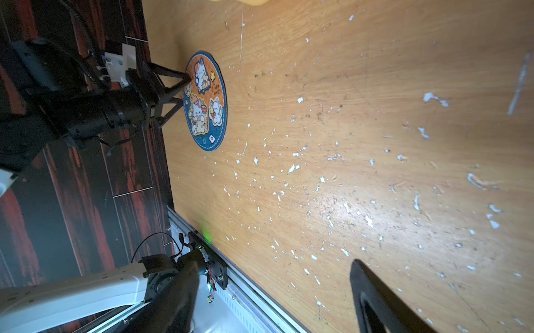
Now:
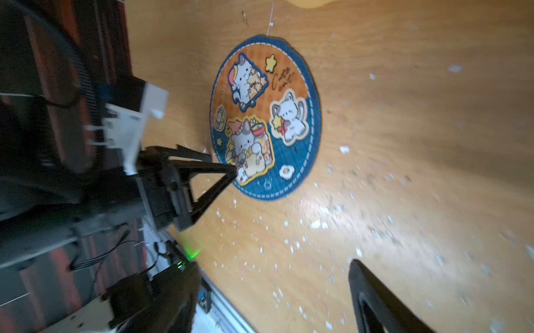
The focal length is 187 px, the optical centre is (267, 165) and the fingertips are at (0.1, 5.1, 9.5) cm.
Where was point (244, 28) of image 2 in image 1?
[227, 33]
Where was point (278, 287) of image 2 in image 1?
[274, 238]
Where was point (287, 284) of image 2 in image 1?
[280, 232]
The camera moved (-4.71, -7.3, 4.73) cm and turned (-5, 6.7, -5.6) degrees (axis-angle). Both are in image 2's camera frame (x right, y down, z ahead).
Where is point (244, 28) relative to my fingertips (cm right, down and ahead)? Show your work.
Same point in image 1: (227, 33)
Lens distortion: small, but non-square pixels can throw off triangulation
Depth by eye ≈ 20.9 cm
Right of the camera ≈ -2.6 cm
Down from the camera ≈ -14.4 cm
Offset = (right, down, depth) - fingertips = (-2.6, -14.4, 20.9) - (0.1, 5.1, 9.5) = (-2.7, -19.5, 11.4) cm
Between the fingers? no
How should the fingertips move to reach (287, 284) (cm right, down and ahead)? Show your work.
Same point in image 1: (280, 232)
Lens distortion: small
Corrected for the turn = (280, 232) rotated by (5, -6.7, 5.6) degrees = (252, 214)
Parallax in y = 214 - 284 = -70 px
Pixels from centre = 214 - 165 = 49 px
Depth = (focal length · move down - pixels from centre · move ahead) / parallax = (187 · (-7.3) - 49 · 4.73) / (-70) = (-1365.1 - 231.77) / (-70) = -1596.87 / (-70) = 22.8 cm
Right of the camera ≈ 2.3 cm
Down from the camera ≈ 13.5 cm
Offset = (right, down, depth) - fingertips = (2.3, 13.5, 22.8) - (0.1, 5.1, 9.5) = (2.2, 8.4, 13.3) cm
Between the fingers? no
